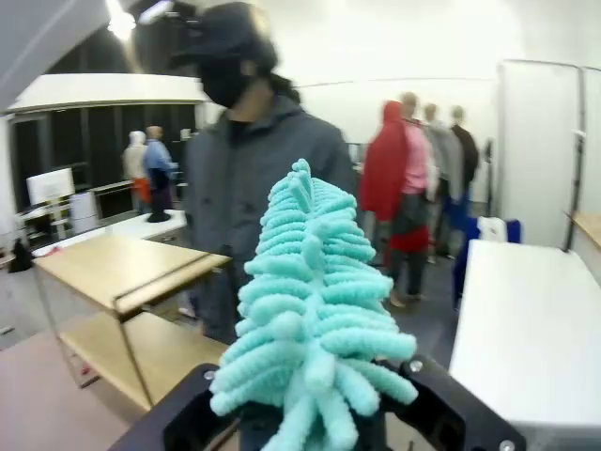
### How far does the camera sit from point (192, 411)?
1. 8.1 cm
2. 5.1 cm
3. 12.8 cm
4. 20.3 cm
1

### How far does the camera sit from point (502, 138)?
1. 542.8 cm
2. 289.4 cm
2

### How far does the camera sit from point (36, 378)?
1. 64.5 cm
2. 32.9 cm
1

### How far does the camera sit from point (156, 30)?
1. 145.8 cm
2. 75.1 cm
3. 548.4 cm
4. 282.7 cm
3

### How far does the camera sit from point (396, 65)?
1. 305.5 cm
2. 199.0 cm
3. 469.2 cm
3

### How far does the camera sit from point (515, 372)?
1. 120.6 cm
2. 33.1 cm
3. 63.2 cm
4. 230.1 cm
3

